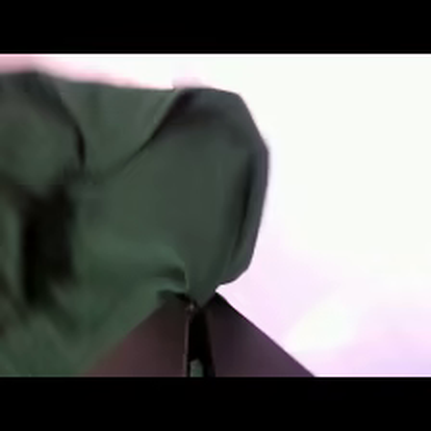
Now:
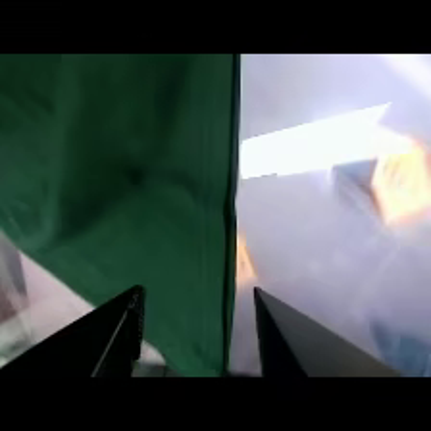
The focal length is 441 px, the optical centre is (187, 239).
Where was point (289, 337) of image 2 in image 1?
on the gripper
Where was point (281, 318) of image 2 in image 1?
on the gripper
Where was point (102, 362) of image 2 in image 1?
on the gripper
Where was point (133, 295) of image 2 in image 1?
on the gripper
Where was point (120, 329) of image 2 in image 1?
on the gripper
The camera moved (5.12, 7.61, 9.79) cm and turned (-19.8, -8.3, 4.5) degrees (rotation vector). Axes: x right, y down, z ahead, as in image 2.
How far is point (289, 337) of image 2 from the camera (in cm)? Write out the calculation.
In image 1: it moves with the camera, so can't triangulate
Estimated depth: about 12.0 cm
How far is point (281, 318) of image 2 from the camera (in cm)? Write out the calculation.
In image 1: it moves with the camera, so can't triangulate
Estimated depth: about 13.2 cm
